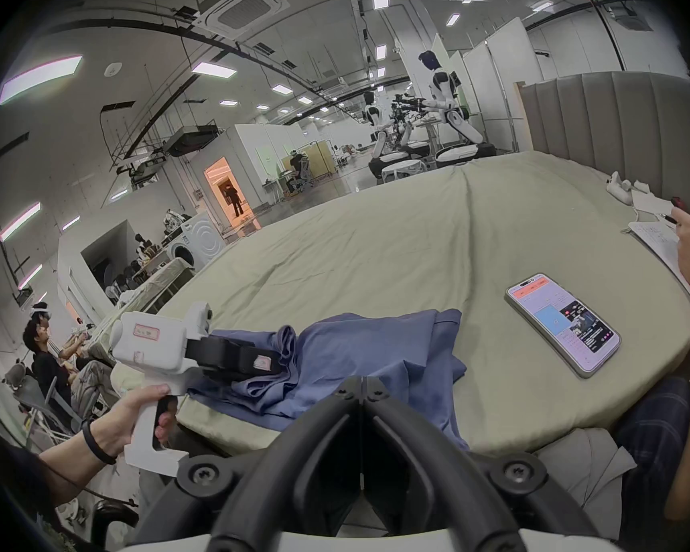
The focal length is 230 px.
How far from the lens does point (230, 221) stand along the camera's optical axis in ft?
24.54

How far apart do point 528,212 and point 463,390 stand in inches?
18.28

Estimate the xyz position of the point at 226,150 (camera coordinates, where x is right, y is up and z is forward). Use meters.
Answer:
(-3.991, 4.158, 6.240)

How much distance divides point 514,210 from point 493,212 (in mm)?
58

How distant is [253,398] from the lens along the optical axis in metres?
0.27

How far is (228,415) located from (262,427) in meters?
0.08

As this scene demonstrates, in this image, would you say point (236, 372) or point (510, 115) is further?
point (510, 115)

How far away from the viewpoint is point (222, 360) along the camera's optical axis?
261 millimetres

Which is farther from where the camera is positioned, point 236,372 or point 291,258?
point 291,258

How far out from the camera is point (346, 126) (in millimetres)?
7145

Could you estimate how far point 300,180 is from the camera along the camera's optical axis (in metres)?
7.00

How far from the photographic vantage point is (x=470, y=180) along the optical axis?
0.75 meters

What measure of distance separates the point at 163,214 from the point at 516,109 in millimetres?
9122

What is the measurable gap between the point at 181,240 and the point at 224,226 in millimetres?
5799

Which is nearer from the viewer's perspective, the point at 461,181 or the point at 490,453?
the point at 490,453

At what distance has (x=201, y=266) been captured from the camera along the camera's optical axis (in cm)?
255.9

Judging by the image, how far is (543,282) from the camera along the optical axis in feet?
0.82

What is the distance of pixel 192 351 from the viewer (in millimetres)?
269

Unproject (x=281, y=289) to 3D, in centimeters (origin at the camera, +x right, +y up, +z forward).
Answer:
(-16.3, -3.3, 57.4)

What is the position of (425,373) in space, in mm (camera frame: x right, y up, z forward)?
(86, -106, 222)

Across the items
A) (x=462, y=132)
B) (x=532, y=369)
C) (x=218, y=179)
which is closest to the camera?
(x=532, y=369)

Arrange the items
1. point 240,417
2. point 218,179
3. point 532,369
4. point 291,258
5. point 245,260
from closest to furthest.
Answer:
point 532,369
point 240,417
point 291,258
point 245,260
point 218,179

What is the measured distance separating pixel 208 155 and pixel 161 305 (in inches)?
282.16
